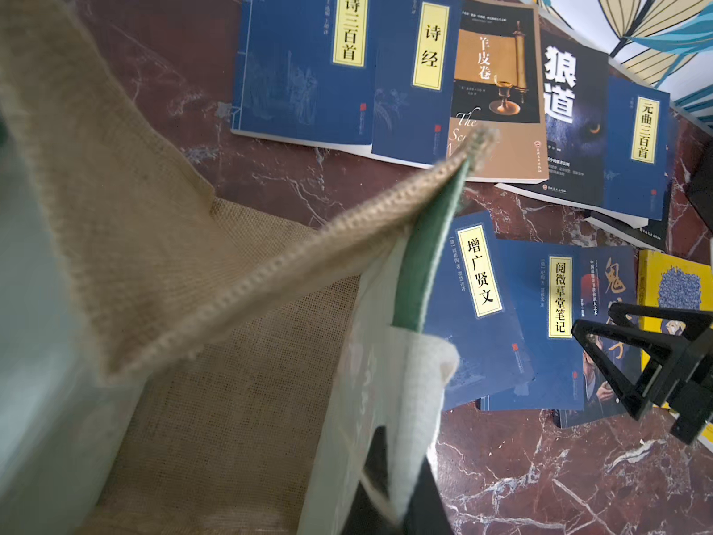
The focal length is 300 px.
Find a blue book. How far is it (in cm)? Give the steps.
Position in the image: (317, 95)
Edges: (236, 60), (452, 84)
Size in the image = sqrt((452 - 236)^2 + (84 - 60)^2) = 217 px
Real size ≈ 21.3 cm
Distance = focal length * real size / size in the image = 300 * 21.3 / 217 = 29.4 cm
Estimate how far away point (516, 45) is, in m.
0.362
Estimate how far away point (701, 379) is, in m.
0.212
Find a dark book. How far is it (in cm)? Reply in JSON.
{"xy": [606, 265], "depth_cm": 40.8}
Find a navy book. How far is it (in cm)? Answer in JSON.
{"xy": [472, 315], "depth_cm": 33.6}
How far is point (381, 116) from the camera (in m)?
0.312
